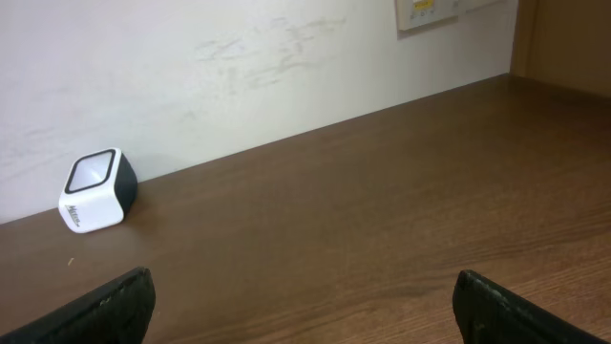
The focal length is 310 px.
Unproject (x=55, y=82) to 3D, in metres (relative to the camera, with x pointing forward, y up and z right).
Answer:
(0.507, 0.146, -0.408)

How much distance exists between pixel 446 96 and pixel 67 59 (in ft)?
2.227

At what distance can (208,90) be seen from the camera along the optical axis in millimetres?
557

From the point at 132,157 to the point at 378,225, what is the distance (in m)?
0.485

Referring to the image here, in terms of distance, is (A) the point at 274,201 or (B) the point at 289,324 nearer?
(B) the point at 289,324

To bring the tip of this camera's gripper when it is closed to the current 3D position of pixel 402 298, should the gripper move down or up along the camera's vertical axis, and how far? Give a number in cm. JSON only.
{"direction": "down", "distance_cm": 7.5}

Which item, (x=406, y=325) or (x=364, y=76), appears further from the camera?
(x=364, y=76)

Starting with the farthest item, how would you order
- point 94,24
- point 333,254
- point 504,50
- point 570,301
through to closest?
1. point 504,50
2. point 94,24
3. point 333,254
4. point 570,301

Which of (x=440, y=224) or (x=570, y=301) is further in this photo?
(x=440, y=224)

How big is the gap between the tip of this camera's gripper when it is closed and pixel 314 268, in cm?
23.3

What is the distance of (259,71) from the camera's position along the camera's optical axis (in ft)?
1.829

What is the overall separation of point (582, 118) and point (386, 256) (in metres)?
0.378

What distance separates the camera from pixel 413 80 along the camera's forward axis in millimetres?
619

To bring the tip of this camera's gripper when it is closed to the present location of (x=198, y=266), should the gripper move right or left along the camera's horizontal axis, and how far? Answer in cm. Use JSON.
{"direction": "left", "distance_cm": 12.3}

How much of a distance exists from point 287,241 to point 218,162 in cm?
30.1

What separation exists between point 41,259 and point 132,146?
227mm

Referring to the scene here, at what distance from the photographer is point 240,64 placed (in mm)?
545

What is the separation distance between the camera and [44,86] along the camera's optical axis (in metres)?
0.507

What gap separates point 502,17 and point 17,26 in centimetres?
82.5

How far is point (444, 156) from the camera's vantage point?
0.440 meters

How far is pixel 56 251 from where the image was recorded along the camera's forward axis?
1.527ft

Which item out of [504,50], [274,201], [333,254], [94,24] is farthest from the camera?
[504,50]

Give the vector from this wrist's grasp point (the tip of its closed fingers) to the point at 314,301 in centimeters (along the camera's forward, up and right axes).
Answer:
(18.9, -8.5, 1.1)

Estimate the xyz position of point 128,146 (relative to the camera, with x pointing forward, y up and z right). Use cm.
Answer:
(58.0, 4.5, -32.8)

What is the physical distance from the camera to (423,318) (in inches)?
9.67

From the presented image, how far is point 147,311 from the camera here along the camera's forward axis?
0.091 meters

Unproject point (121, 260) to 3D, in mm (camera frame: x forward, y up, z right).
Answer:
(408, -119, -240)
